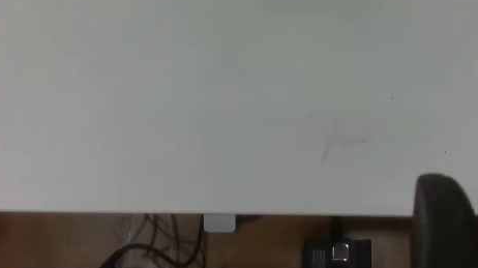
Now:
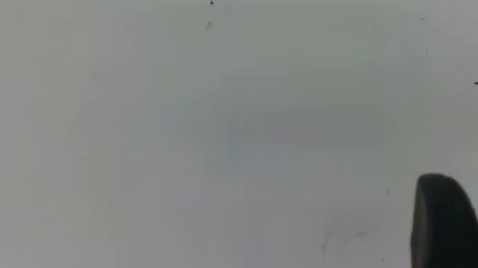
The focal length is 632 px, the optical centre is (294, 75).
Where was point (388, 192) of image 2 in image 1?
[391, 98]
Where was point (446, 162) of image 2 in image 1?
[453, 66]
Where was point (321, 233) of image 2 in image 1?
[321, 140]
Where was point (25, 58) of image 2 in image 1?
out of view
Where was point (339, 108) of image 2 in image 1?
[341, 7]
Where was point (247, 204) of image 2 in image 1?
[245, 111]
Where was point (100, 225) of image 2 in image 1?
[95, 133]
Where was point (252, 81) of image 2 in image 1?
out of view
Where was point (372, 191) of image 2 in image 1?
[375, 97]
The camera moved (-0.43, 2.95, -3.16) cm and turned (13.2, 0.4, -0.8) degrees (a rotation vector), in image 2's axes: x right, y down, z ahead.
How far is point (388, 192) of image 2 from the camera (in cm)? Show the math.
In image 1: (391, 98)
Lens distortion: small
Corrected for the turn = (391, 98) rotated by (-13.2, -0.4, 0.8) degrees = (389, 249)
Disparity in y = 249 - 192 = 57 px
Pixels from centre = 249 - 75 = 174 px
Depth = (focal length * move down - pixels from centre * move ahead) / disparity = (632 * 2.95 - 174 * (-3.16)) / 57 = (1864.4 - (-549.84)) / 57 = 2414.24 / 57 = 42.4 cm
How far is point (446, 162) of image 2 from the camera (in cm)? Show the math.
In image 1: (453, 66)
Lens distortion: small
Corrected for the turn = (453, 66) rotated by (-13.2, -0.4, 0.8) degrees = (451, 216)
Disparity in y = 216 - 162 = 54 px
Pixels from centre = 216 - 75 = 141 px
Depth = (focal length * move down - pixels from centre * move ahead) / disparity = (632 * 2.95 - 141 * (-3.16)) / 54 = (1864.4 - (-445.56)) / 54 = 2309.96 / 54 = 42.8 cm
